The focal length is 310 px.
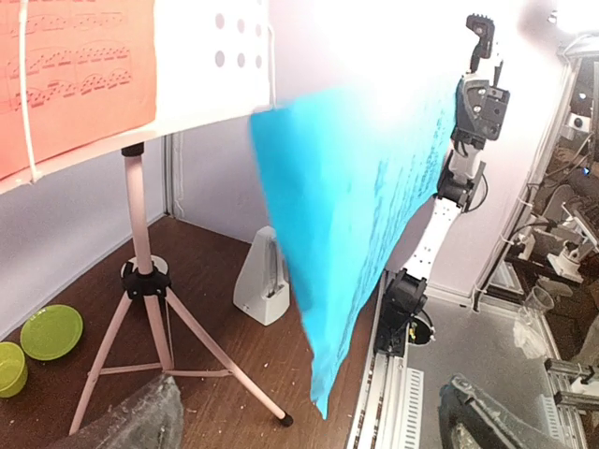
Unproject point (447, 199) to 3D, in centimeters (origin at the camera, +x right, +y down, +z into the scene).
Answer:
(31.2, -7.6, 65.2)

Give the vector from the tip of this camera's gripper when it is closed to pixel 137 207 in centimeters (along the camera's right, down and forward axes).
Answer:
(-18.3, -8.2, 20.9)

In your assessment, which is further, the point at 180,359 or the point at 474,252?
the point at 474,252

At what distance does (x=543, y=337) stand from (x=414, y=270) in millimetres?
524

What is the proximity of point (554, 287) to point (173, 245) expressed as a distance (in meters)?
1.459

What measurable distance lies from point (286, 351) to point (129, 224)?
1.966 feet

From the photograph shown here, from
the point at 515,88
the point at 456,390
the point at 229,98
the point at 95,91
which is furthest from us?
the point at 515,88

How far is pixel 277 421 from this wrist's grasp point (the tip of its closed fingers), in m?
0.460

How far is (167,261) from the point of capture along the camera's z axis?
2.534 ft

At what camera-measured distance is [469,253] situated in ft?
2.604

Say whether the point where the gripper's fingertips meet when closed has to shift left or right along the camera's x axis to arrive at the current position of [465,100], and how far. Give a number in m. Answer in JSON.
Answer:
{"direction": "right", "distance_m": 0.154}

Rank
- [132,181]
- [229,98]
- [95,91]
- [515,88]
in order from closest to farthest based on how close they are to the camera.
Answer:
[95,91] → [132,181] → [229,98] → [515,88]

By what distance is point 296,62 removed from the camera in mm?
702

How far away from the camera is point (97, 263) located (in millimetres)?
701

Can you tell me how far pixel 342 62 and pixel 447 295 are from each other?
27.17 inches

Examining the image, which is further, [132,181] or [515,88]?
[515,88]

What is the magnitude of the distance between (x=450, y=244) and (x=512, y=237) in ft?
0.574

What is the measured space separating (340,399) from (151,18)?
611 mm

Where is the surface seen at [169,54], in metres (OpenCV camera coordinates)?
(-0.118, -0.154, 0.224)

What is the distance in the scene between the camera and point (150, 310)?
38.0 cm

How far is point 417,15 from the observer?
57.0 centimetres

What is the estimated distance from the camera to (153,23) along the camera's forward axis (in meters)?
0.194

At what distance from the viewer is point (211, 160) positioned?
89.7 cm

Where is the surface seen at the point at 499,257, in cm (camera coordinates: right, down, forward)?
(52.7, 6.5, 75.6)

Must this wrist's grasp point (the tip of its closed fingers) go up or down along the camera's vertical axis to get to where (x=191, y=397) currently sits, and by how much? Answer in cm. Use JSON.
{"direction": "down", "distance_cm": 23.1}

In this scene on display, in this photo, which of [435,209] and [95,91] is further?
[435,209]

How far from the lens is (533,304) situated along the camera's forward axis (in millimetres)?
752
